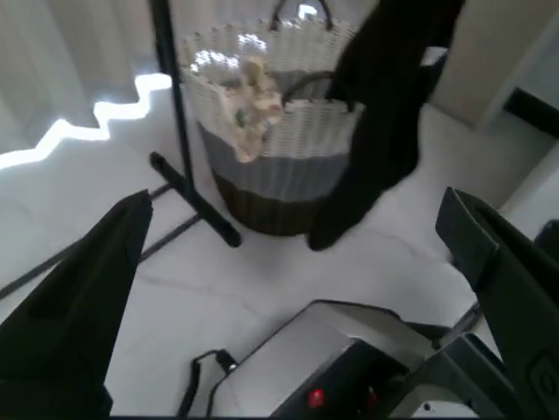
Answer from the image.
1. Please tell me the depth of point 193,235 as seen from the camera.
roughly 1.026 m
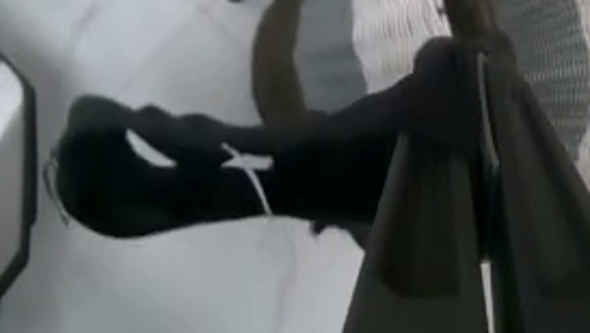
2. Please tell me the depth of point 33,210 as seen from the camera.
roughly 0.670 m
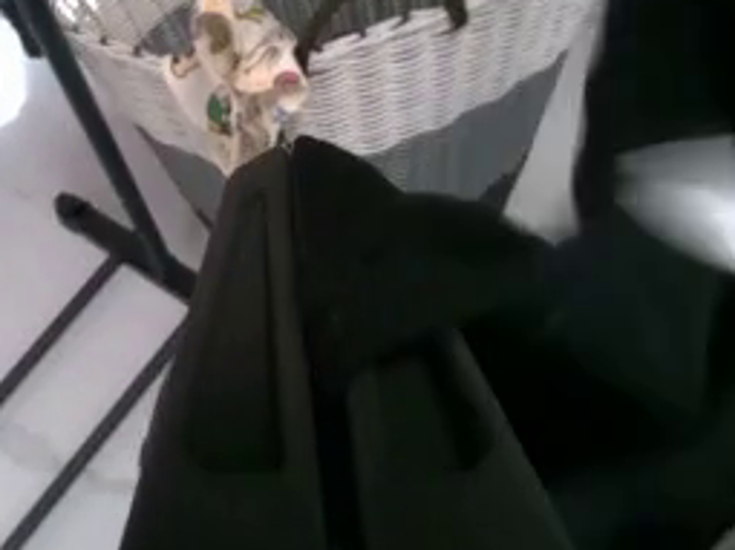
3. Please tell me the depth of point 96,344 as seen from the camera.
roughly 1.129 m
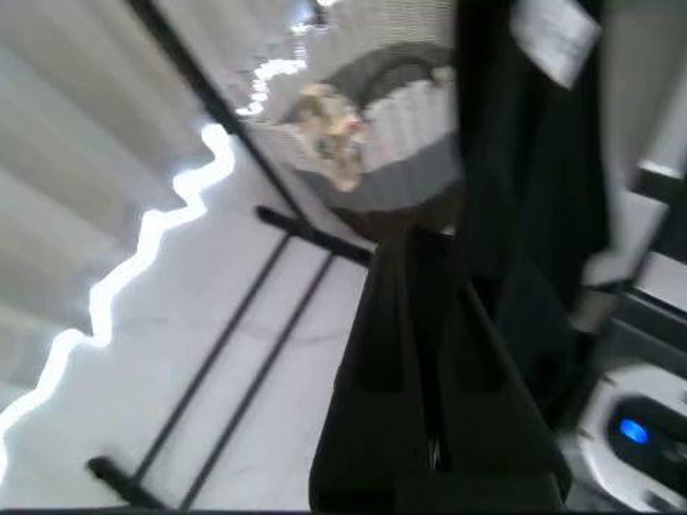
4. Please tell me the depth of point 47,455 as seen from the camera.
roughly 1.141 m
